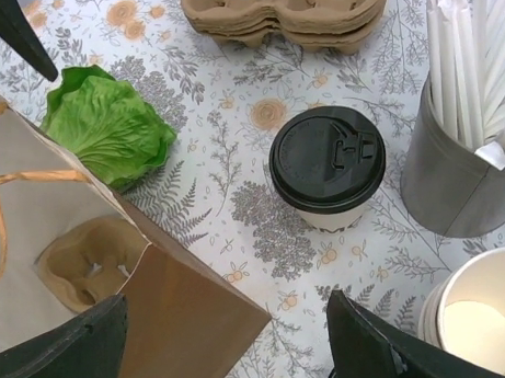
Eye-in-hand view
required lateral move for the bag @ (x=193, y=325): left
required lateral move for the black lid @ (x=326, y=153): right
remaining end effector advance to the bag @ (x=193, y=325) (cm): 4.7
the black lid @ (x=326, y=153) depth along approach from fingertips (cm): 18.4
